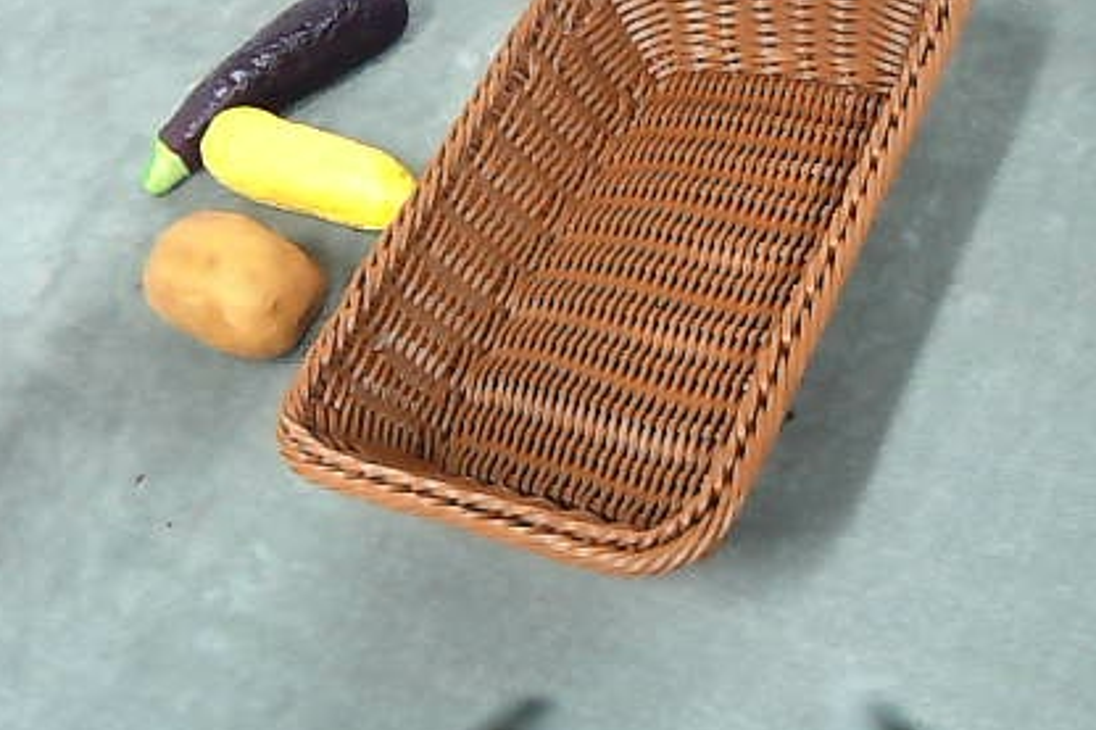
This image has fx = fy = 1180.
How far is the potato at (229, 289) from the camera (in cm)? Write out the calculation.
Real span ≈ 5.8 cm
Endpoints: (201, 341), (265, 225)
Apparent span = √((265 - 201)² + (341 - 225)²) = 132 px
Depth = focal length × real span / apparent span = 1180 × 5.8 / 132 = 51.8 cm
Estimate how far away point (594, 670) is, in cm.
42.8
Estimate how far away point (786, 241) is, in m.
0.48
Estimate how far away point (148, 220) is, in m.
0.62
